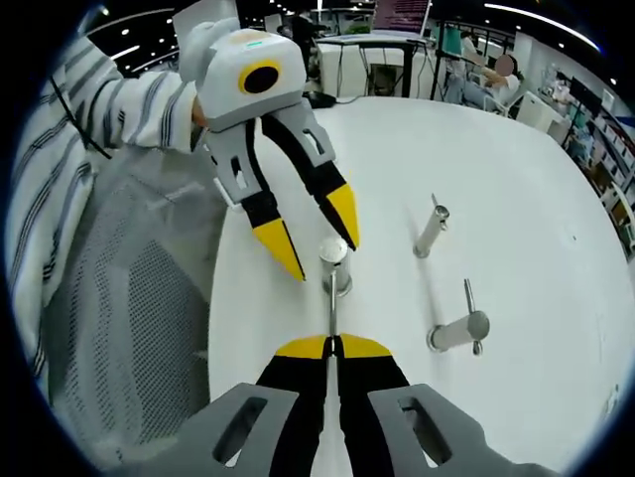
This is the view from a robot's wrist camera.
How far is the point at x=251, y=373 from where the picture was taken? A rough figure will do.
About 0.15 m.

Distance of the point at x=443, y=321 from the lens? A rough figure will do.
About 0.16 m.

What distance separates the point at x=410, y=159 from the camera? A rough figure will do.
About 0.28 m.

Which lies at a shorter distance from the camera: the point at x=237, y=269 or the point at x=402, y=310?
The point at x=402, y=310.

Camera distance of the point at x=421, y=321? A rough figure will do.
About 0.16 m.

please estimate depth for the point at x=283, y=299
A rough figure will do.
About 0.18 m.

Please determine how far apart the point at x=421, y=321 and the point at x=251, y=373 are. A rough figure will do.
About 0.15 m.

Give me the direct distance from the point at x=443, y=321 to the point at x=237, y=269. A rough figure will do.
About 0.21 m.

